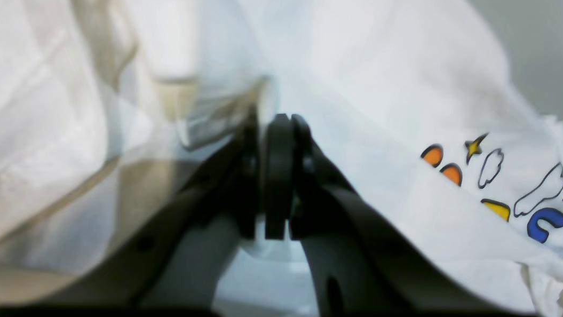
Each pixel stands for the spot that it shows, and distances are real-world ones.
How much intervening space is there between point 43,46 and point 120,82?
2.7 centimetres

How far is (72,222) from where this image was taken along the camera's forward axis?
0.361ft

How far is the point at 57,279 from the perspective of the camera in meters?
0.108

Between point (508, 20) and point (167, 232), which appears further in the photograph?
point (508, 20)

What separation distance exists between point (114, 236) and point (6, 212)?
36mm

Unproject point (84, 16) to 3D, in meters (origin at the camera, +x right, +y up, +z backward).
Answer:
(-0.075, 0.054, -0.107)

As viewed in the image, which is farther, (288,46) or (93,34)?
(288,46)

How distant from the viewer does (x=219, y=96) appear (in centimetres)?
12.7

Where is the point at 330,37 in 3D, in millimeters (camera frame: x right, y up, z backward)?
(28, 70, -165)

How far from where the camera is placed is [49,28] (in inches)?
3.97

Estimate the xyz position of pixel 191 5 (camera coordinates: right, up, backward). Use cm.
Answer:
(-3.9, 6.7, -12.4)

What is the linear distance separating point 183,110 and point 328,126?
0.250 feet

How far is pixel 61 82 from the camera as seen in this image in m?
0.104

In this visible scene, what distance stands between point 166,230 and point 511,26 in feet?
1.221

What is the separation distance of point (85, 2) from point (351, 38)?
0.443 ft

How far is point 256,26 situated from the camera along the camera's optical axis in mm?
146

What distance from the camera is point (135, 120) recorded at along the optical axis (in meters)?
0.120

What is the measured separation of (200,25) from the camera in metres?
0.126

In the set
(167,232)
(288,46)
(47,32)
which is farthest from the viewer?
(288,46)

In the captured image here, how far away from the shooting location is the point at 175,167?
0.129 metres

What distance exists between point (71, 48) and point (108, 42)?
0.013 meters

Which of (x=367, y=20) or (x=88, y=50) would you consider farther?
(x=367, y=20)

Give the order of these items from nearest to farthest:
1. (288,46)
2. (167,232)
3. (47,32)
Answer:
(167,232) < (47,32) < (288,46)
